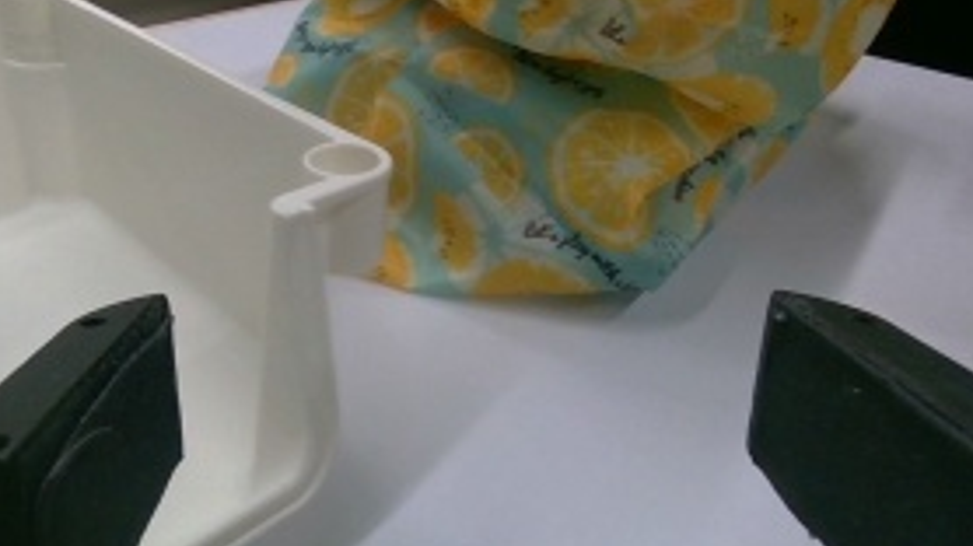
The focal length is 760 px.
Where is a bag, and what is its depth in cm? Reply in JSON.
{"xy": [596, 92], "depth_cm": 24.9}
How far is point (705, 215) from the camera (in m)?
0.253
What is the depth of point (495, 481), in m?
0.197
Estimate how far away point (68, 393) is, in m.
0.074
